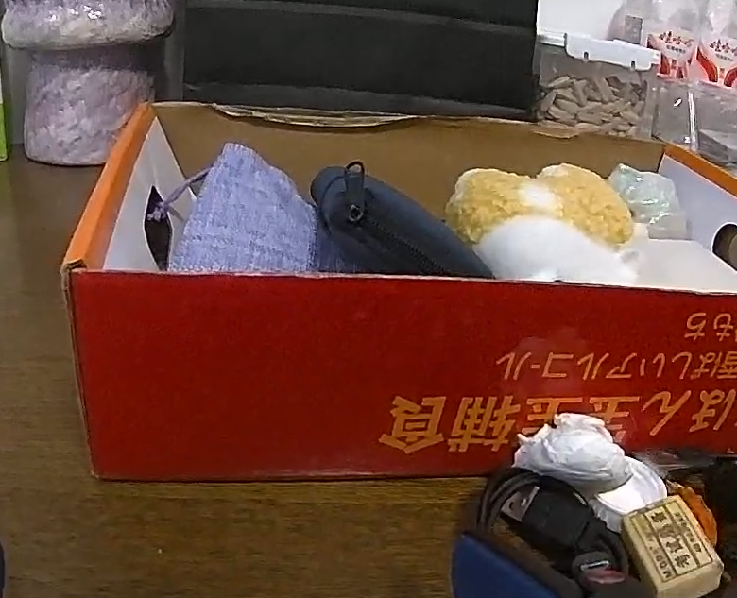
Depth reading at the spot at (200, 24), in millimetres? No need to be exact. Answer: Roughly 471mm
The spot at (316, 506) or the spot at (600, 245), farther from camera? Answer: The spot at (600, 245)
Is the spot at (526, 262) more than 400mm from where the picture was taken? Answer yes or no. Answer: No
